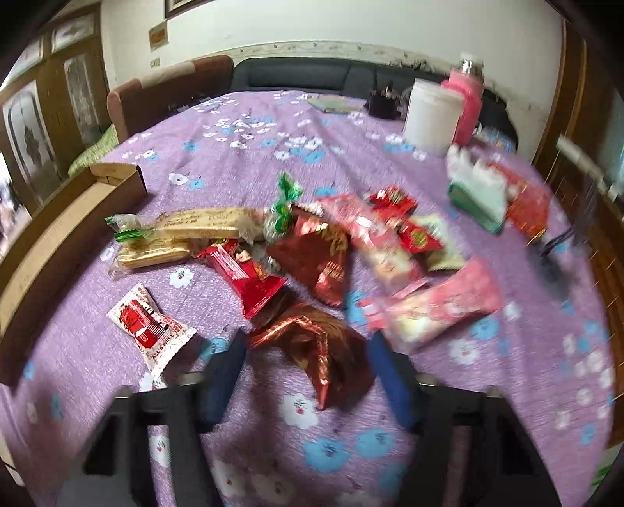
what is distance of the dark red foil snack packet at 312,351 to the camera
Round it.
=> About 4 inches from the camera.
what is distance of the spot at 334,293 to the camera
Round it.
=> About 6 inches from the camera.
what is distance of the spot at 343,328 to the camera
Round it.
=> About 5 inches from the camera.
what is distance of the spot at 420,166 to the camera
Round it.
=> About 10 inches from the camera.
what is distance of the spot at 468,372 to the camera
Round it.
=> About 4 inches from the camera.
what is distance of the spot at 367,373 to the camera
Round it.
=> About 5 inches from the camera.
